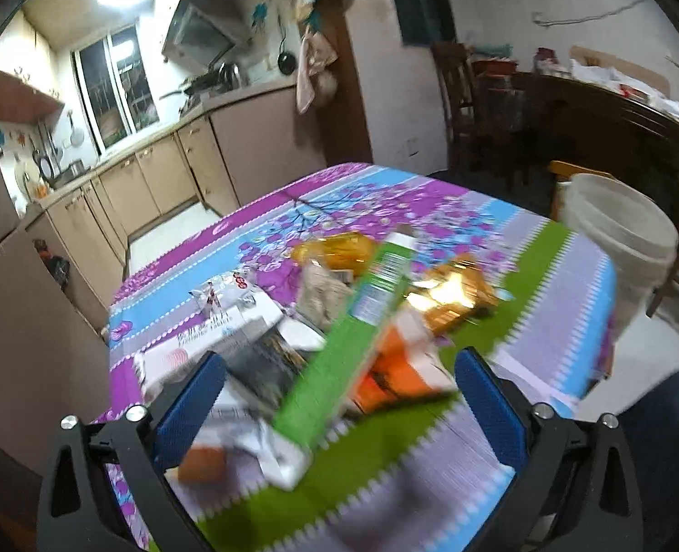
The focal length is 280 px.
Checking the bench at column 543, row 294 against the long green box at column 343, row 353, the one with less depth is the long green box.
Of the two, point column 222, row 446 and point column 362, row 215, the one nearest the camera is point column 222, row 446.
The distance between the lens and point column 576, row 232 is 28.1 cm.
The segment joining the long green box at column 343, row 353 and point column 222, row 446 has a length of 11.5 cm.
